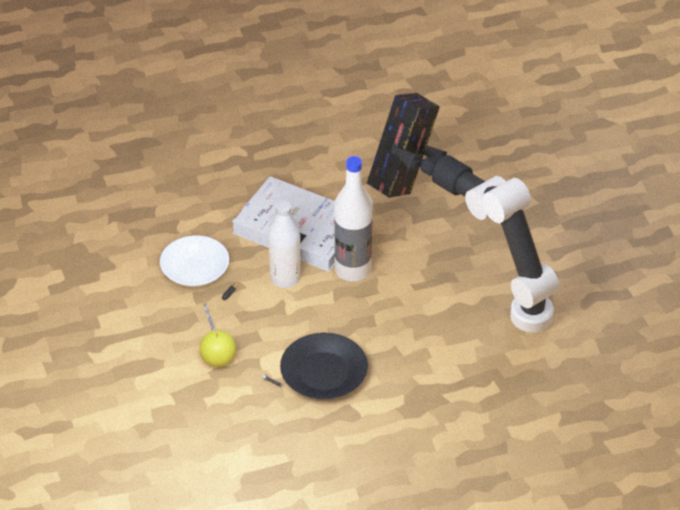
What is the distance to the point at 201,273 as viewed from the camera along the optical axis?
3.921 metres

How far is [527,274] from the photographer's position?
3742 mm

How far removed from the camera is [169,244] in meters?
3.985

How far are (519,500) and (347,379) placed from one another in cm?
43.0

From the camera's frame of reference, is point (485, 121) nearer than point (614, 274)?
No

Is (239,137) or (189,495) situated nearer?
(189,495)

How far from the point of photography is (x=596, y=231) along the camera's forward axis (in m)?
4.015

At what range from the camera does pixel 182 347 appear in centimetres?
378.5

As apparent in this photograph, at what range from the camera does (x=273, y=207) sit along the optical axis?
13.164ft

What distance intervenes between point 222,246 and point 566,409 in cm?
79.3

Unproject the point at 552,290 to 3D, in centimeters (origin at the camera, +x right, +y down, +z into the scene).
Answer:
(41.9, 7.0, 376.1)

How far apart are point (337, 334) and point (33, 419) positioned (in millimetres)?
616

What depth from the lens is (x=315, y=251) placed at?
392.4cm

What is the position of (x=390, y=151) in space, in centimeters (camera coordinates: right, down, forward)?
(10.4, -21.3, 392.6)

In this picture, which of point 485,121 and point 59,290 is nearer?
point 59,290

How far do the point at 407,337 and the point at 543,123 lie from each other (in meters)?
0.714

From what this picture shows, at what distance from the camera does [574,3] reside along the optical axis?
4.552 meters
